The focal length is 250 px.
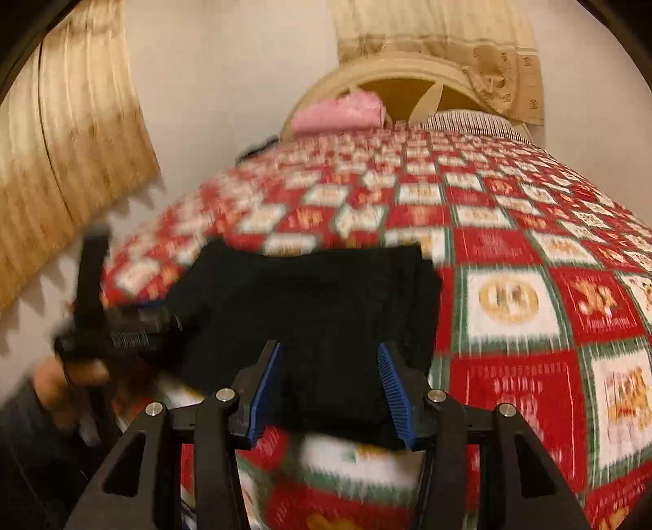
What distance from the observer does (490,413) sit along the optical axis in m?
0.065

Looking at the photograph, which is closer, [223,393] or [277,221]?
[223,393]

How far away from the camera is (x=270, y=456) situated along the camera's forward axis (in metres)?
0.133

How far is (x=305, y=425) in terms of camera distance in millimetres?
139

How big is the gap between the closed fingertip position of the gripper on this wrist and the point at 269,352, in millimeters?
36

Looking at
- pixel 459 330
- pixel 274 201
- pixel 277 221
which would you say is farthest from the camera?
pixel 274 201

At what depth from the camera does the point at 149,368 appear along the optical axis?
0.206m

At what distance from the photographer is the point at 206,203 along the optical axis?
0.628 m

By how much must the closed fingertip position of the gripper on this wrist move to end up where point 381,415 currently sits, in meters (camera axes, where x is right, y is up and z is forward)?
(0.028, -0.037, -0.007)

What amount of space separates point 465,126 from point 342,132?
721mm

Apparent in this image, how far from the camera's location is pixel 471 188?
15.80 inches

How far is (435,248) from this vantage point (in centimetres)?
24.3

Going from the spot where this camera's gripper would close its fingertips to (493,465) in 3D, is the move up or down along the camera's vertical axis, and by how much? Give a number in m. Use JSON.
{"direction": "down", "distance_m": 0.018}

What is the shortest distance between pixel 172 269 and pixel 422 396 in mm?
415

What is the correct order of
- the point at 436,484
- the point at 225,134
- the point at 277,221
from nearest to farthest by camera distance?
1. the point at 436,484
2. the point at 277,221
3. the point at 225,134

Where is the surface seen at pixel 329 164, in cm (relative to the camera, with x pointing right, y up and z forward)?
(0.5, 32.9, 66.1)

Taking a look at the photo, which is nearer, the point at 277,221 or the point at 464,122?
the point at 277,221

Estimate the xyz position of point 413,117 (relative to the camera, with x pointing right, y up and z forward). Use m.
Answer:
(0.589, 1.123, 1.393)

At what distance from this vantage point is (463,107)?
1202mm

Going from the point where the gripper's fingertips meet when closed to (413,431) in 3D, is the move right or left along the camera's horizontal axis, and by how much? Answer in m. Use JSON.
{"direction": "right", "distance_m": 0.025}

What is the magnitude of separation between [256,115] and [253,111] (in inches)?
2.06

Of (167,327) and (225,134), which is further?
(225,134)

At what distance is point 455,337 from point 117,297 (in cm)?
51.1

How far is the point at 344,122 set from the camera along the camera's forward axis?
124.4 centimetres

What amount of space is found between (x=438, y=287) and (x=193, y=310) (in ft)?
0.727

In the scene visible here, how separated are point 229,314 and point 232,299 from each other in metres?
0.018

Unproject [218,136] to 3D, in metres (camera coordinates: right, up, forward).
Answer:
(-0.955, 1.253, 1.768)
